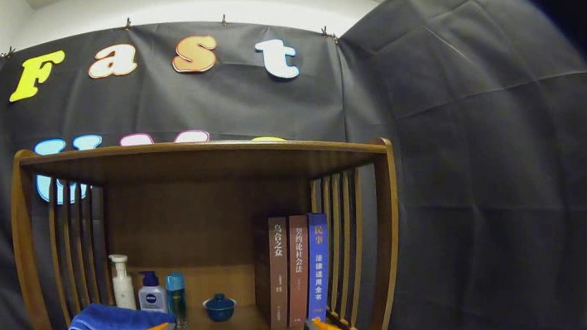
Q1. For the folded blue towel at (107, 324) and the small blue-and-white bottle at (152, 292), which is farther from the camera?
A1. The small blue-and-white bottle

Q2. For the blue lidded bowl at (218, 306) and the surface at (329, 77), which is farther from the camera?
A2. The surface at (329, 77)

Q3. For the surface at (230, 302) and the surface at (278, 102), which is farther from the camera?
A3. The surface at (278, 102)

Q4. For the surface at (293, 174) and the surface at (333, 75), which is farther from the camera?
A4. The surface at (333, 75)

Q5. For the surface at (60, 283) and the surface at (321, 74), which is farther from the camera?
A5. The surface at (321, 74)

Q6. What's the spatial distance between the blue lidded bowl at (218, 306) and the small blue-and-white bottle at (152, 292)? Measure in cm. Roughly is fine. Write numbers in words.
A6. Fifteen centimetres

